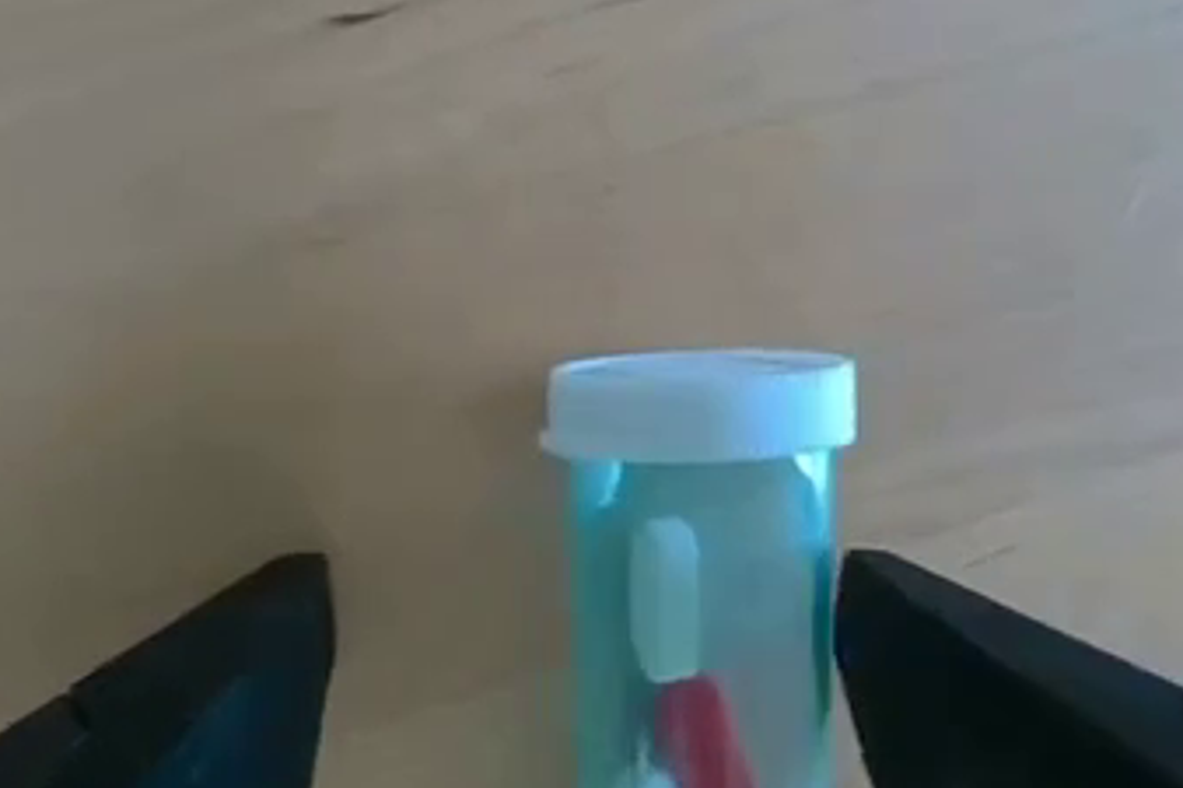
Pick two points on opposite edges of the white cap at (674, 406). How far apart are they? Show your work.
Actual size ≈ 2.7 cm
Edges: (551, 406), (855, 406)
Apparent size = 855 - 551 = 304 px
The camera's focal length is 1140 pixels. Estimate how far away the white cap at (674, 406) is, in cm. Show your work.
Distance = focal length × actual size / apparent size = 1140 × 2.7 / 304 = 10.1 cm
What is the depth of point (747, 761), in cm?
9.8
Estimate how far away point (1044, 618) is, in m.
0.123
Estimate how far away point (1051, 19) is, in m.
0.117
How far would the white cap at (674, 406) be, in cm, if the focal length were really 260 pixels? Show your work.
Distance = focal length × actual size / apparent size = 260 × 2.7 / 304 = 2.3 cm
